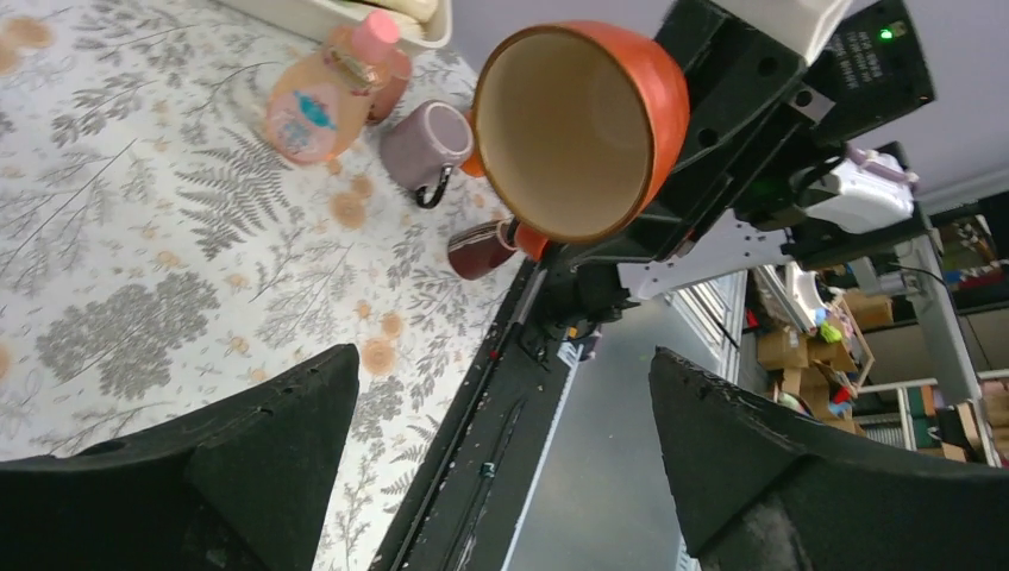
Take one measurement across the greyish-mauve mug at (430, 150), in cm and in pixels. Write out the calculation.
Real size ≈ 8.3 cm
Opposite edges: (402, 122), (452, 171)
Apparent size = √((452 − 402)² + (171 − 122)²) = 70 px
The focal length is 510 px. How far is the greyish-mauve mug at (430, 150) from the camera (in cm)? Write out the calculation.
Distance from the camera = focal length × real size ÷ apparent size = 510 × 8.3 ÷ 70 = 60.5 cm
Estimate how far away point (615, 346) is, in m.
0.87
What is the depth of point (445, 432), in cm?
59.7
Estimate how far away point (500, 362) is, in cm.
67.9
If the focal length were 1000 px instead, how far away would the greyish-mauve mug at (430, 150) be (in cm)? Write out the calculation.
Distance from the camera = focal length × real size ÷ apparent size = 1000 × 8.3 ÷ 70 = 118.6 cm
